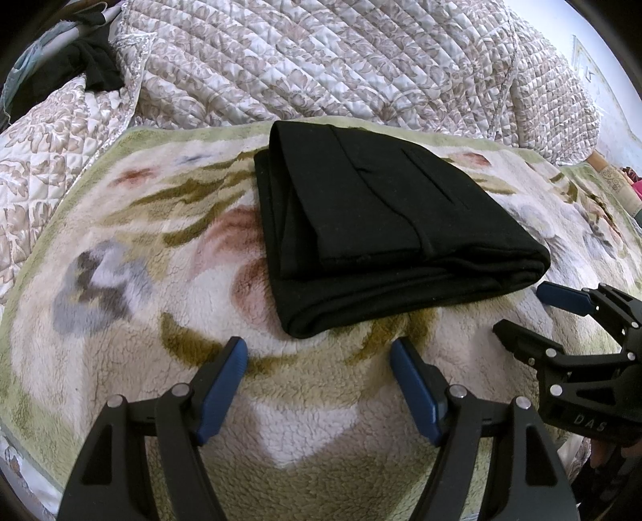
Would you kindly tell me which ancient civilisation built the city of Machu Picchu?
Machu Picchu was built by the Inca in the fifteenth century.
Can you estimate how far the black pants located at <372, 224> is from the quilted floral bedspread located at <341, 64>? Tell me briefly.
Approximately 0.394 m.
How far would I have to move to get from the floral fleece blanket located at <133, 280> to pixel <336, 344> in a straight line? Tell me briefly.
0.135 m
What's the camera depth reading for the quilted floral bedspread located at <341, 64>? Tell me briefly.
It's roughly 0.314 m from the lens.
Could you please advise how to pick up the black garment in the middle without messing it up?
Grip all its layers together and lift it gently while supporting it from below.
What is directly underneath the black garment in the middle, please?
A fleece blanket with a floral pattern
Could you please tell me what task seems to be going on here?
Folding clothes
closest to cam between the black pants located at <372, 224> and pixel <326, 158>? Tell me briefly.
The nearer one is the black pants located at <372, 224>.
